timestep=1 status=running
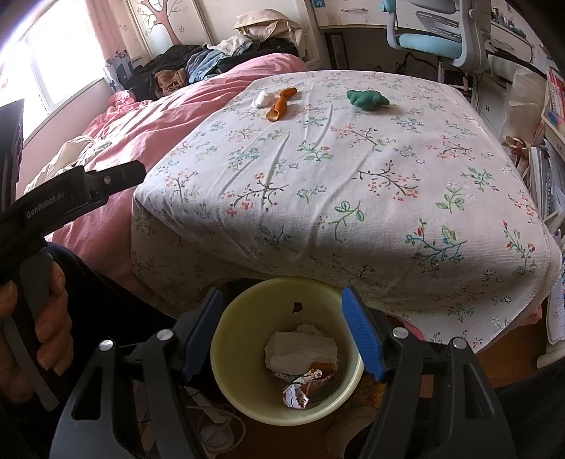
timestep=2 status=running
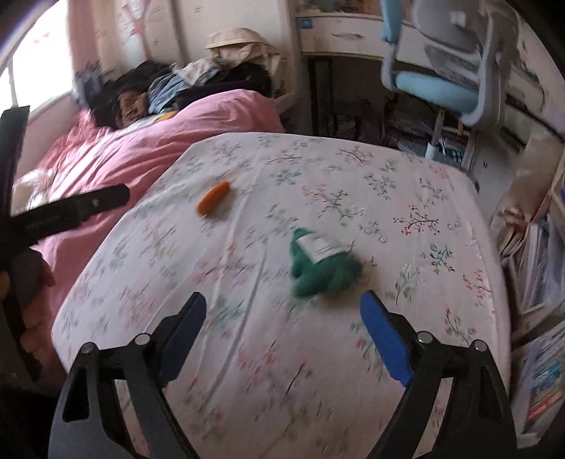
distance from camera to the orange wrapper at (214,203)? Seen from the camera, the orange wrapper at (214,203) lies at a depth of 25.6 cm.
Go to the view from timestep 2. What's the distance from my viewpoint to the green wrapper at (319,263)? The distance between the camera and the green wrapper at (319,263) comes out to 16.1 cm.
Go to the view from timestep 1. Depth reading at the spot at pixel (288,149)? The distance from the camera to the spot at pixel (288,149) is 22.1 cm.
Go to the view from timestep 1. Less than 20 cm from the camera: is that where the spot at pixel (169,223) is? No
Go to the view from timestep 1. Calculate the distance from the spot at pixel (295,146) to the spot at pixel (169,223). Straight-line distance, the spot at pixel (295,146) to the spot at pixel (169,223): 19.3 cm.
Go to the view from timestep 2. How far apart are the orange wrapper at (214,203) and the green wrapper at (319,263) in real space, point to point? In the real scene, the orange wrapper at (214,203) and the green wrapper at (319,263) are separated by 15.9 cm, point to point.
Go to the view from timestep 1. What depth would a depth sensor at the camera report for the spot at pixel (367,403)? In camera coordinates, the spot at pixel (367,403) has a depth of 30.2 cm.
